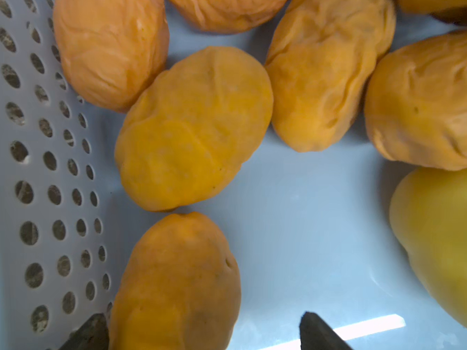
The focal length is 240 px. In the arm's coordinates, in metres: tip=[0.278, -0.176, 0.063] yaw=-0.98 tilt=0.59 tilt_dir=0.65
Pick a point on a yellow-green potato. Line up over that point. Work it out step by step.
Yellow-green potato: pixel (466, 218)
Spot straight below the gripper: (203, 326)
Offset right in the image: about 0.117 m
Offset up in the image: about 0.040 m
Image right, in the arm's axes = (cos(yaw), sin(yaw)) = (cos(-0.98), sin(-0.98)) = (0.557, -0.830)
Image up, in the arm's axes = (-sin(yaw), cos(yaw)) = (0.830, 0.557)
Move = offset right * image right + offset up * image up = 0.117 * (0.557, -0.830) + 0.040 * (0.830, 0.557) = (0.098, -0.075) m
Target = tip + move = (0.278, -0.176) + (0.098, -0.075) = (0.376, -0.251) m
Length of the move = sqrt(0.098^2 + (-0.075)^2) = 0.123 m
Already lined up (within 0.02 m)? 0.123 >= 0.02, so no
